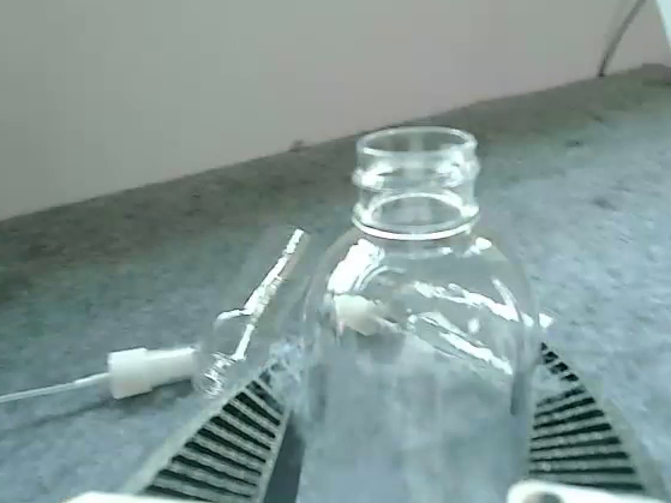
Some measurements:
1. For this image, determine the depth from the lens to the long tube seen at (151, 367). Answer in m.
Approximately 0.264 m.
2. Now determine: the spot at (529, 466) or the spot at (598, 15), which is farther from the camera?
The spot at (598, 15).
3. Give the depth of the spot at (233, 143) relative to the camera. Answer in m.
Approximately 0.470 m.
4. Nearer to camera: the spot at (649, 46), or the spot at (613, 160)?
The spot at (613, 160).
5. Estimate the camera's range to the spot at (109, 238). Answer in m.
Approximately 0.388 m.
